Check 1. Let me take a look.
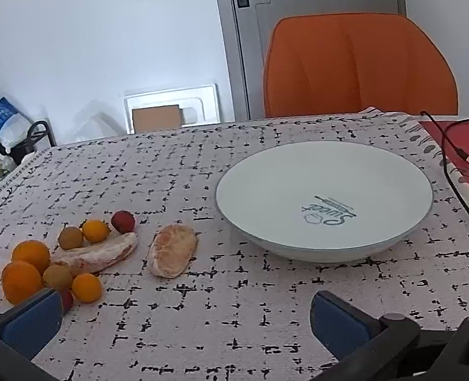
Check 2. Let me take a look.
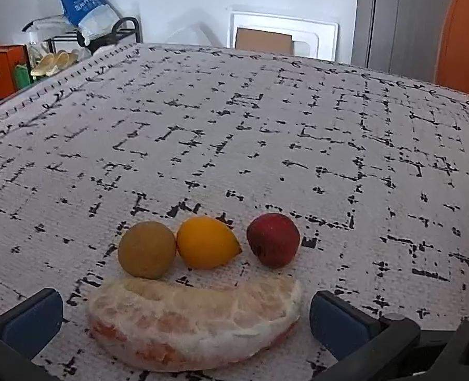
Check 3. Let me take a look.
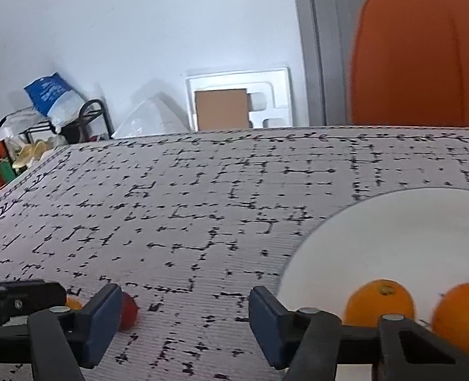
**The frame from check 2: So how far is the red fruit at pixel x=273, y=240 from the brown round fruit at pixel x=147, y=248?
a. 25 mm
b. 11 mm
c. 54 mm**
c.

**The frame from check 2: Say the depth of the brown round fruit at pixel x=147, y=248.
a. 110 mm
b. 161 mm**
b.

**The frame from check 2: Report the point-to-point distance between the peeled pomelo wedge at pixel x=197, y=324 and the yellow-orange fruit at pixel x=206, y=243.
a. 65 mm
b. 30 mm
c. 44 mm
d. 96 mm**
c.

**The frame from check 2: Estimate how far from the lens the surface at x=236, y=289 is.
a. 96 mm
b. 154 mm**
b.

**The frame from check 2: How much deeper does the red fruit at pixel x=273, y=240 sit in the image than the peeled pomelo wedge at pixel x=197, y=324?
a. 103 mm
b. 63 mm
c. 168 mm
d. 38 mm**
d.

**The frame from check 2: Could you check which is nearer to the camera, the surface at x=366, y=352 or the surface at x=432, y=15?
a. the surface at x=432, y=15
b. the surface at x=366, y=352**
b.

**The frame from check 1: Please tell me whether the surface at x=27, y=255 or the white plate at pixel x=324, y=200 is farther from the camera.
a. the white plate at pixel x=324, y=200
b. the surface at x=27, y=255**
a.

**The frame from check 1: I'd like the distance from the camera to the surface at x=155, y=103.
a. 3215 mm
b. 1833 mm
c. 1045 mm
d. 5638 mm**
b.

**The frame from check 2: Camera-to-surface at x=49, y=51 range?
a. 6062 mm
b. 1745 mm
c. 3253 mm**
b.

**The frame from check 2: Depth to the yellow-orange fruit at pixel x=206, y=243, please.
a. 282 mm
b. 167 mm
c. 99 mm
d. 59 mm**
b.

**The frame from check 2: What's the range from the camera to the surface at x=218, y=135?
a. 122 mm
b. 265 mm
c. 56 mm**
b.

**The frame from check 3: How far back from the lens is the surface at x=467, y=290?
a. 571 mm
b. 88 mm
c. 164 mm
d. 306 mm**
c.

